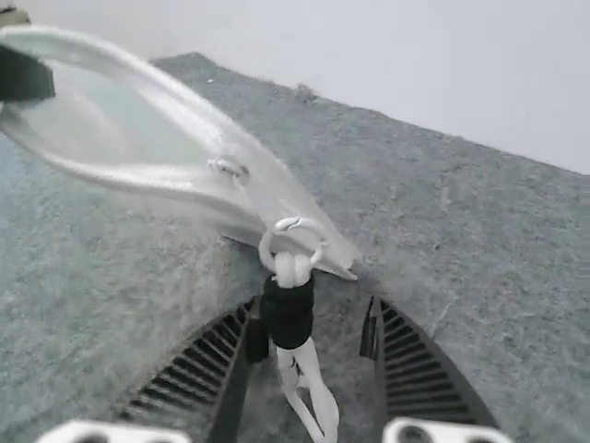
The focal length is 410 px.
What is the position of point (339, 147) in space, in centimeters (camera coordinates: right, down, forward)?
(3.4, -7.0, 39.1)

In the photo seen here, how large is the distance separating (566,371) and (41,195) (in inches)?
16.14

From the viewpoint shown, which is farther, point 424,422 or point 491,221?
point 491,221

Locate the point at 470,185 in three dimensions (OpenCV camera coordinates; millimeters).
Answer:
(137, -29, 341)

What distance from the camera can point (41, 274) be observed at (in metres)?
0.30

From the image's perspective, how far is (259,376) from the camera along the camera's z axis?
23.4cm

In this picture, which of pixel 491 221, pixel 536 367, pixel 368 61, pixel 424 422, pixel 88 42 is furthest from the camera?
pixel 368 61

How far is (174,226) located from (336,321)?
150mm

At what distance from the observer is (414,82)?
39.6 centimetres

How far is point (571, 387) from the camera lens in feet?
0.73

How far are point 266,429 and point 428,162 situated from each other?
0.26 m

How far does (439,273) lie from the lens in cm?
27.9

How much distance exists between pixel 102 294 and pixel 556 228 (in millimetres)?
323

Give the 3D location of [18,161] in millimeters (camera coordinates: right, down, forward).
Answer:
(-275, -59, 404)

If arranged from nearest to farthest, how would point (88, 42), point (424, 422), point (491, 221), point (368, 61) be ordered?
point (424, 422) → point (88, 42) → point (491, 221) → point (368, 61)

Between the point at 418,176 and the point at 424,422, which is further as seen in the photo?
the point at 418,176

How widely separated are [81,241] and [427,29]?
338 millimetres

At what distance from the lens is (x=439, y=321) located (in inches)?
9.97

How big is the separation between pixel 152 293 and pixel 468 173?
0.27 m

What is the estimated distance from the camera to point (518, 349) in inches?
9.38

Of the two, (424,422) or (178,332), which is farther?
(178,332)

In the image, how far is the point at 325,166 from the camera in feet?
1.22

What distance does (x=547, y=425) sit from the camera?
209mm
